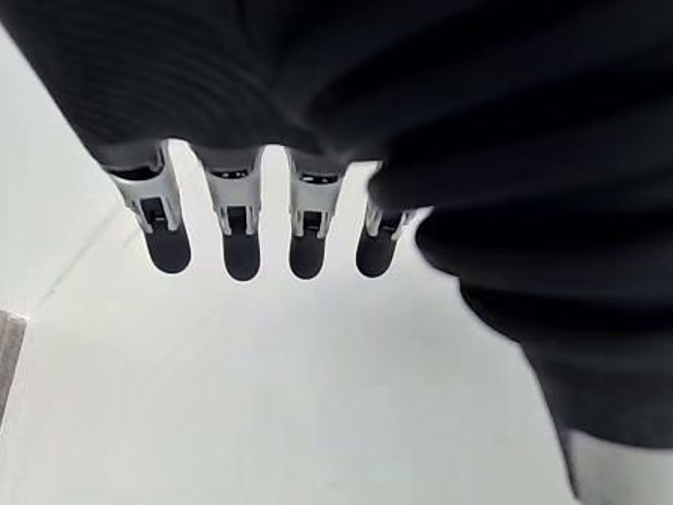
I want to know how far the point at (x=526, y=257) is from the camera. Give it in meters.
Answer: 0.06 meters
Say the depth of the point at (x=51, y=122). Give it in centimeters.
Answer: 36 centimeters
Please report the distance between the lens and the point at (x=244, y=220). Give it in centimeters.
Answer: 15 centimeters
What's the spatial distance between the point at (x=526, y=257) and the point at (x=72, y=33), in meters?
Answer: 0.07 meters
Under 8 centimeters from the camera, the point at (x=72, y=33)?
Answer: Yes
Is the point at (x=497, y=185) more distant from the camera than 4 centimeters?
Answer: Yes
